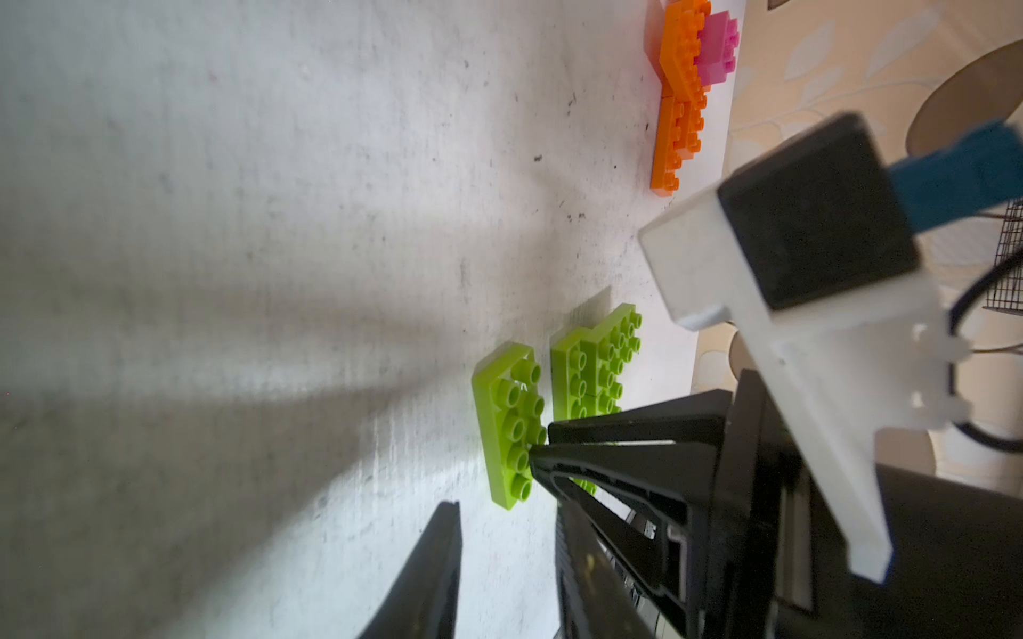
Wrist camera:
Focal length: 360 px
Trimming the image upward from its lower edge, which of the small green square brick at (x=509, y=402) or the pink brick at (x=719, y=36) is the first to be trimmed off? the small green square brick
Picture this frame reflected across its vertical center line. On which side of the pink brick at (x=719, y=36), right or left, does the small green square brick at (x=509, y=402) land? right
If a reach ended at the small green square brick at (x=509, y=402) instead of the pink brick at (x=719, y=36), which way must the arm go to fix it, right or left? right
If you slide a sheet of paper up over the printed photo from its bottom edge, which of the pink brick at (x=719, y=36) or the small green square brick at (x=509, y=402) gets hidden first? the small green square brick
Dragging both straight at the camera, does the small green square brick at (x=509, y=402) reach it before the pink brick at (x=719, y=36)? yes
